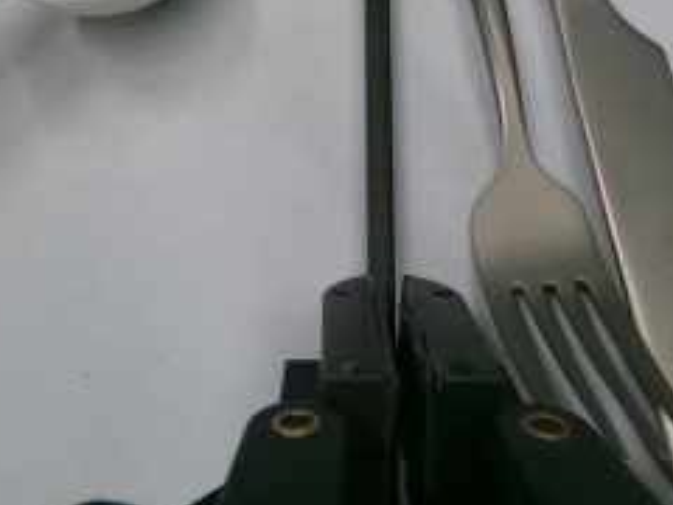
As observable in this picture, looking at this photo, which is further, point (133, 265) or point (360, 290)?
point (133, 265)

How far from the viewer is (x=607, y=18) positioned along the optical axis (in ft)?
0.434

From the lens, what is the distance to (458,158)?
125mm

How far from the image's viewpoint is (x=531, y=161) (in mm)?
123

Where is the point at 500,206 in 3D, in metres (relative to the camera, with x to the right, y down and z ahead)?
(0.032, -0.009, 0.119)

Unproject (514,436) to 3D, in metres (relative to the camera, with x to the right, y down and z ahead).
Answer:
(0.018, 0.019, 0.063)

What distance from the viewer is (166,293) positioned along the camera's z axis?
117 mm

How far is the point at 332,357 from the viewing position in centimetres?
7.4

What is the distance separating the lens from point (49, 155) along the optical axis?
0.131 metres

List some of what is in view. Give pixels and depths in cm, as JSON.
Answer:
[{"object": "serrated steel knife", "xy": [629, 155], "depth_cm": 12.0}, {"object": "steel fork", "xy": [536, 225], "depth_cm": 11.6}, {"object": "thin black chopstick", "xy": [379, 113], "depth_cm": 13.0}]

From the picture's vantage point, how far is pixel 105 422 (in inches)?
4.25

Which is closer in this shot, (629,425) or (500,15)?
(629,425)

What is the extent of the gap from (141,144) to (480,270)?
75 millimetres

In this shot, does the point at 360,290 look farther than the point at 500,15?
No

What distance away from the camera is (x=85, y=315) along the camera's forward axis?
0.381 feet

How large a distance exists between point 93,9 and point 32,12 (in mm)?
35

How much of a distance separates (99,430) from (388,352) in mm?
62

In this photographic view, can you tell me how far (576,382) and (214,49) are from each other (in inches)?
4.07
